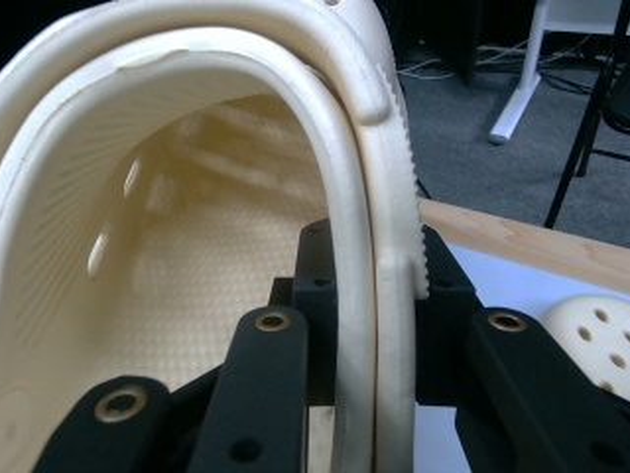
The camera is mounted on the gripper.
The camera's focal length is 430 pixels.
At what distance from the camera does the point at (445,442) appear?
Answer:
About 0.29 metres.
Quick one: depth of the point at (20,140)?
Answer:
The point at (20,140) sits about 0.09 metres away.
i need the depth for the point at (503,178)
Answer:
Its depth is about 1.36 metres.
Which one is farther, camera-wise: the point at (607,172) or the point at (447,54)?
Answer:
the point at (447,54)
